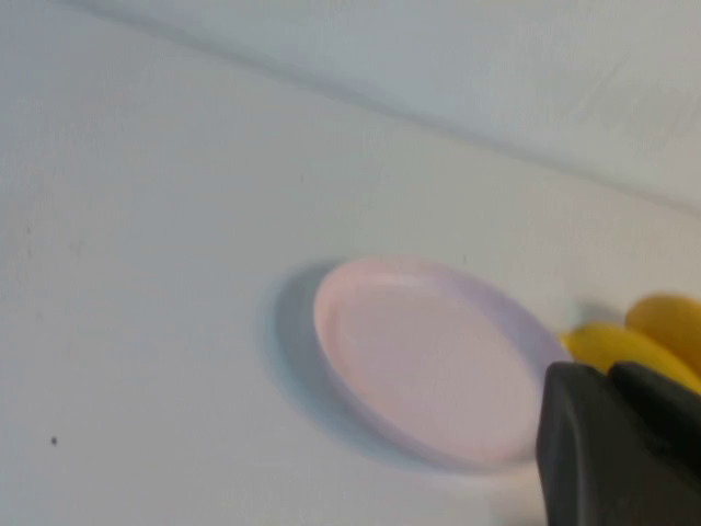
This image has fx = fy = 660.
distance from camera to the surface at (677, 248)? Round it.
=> Approximately 69 cm.
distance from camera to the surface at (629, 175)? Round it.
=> Approximately 80 cm.
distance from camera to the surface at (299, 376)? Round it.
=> Approximately 37 cm.
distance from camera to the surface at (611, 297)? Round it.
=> Approximately 56 cm.
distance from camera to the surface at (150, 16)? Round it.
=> Approximately 66 cm.
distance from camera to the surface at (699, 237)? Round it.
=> Approximately 74 cm.
